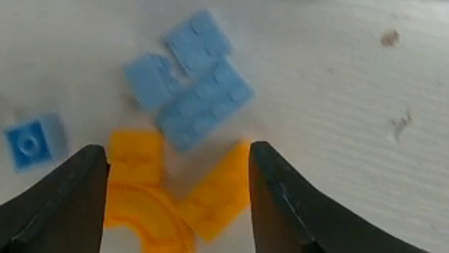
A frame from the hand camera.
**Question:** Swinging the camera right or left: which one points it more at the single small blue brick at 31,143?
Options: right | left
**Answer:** left

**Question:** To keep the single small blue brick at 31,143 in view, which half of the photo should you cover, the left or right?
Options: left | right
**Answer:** right

